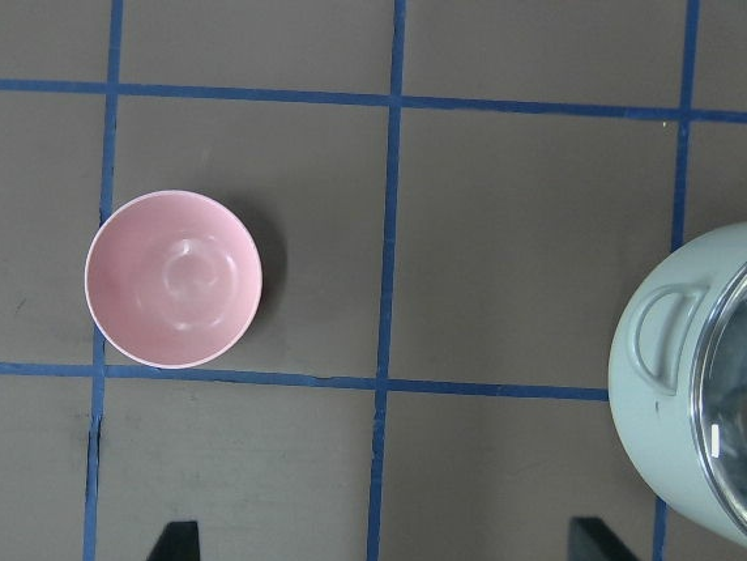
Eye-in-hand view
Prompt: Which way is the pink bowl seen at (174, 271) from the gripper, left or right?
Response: left

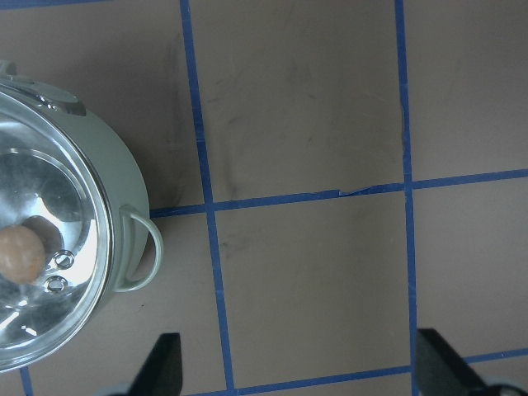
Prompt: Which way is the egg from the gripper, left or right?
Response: left

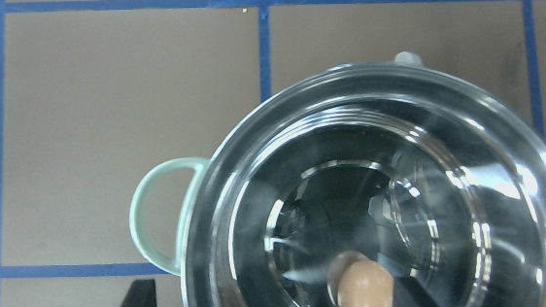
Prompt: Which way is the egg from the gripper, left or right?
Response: right

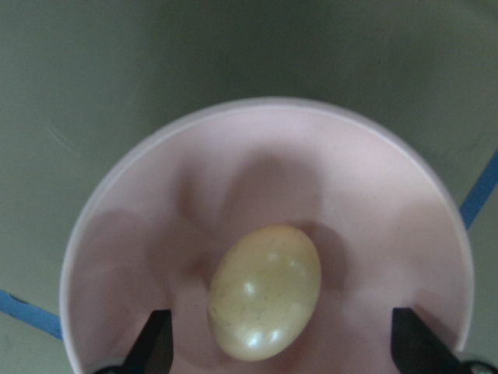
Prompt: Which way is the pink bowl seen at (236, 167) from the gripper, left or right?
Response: left

